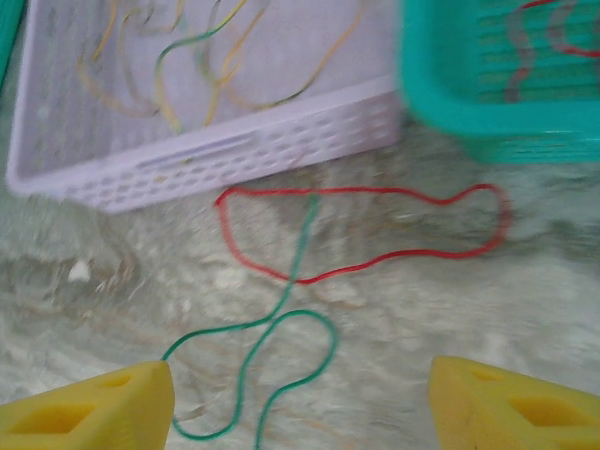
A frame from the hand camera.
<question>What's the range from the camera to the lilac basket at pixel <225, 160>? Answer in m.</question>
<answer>Seen from the camera, the lilac basket at pixel <225, 160> lies at a depth of 0.25 meters.</answer>
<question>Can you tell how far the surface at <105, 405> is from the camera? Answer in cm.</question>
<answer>The depth of the surface at <105, 405> is 7 centimeters.</answer>
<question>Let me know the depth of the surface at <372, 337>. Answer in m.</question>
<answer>Measured from the camera, the surface at <372, 337> is 0.23 meters away.</answer>
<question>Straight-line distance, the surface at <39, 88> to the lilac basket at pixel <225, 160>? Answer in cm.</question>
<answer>The distance from the surface at <39, 88> to the lilac basket at pixel <225, 160> is 15 centimeters.</answer>
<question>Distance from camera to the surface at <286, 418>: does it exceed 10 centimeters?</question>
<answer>Yes.</answer>
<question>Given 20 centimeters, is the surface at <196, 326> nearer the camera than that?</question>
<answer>No.</answer>
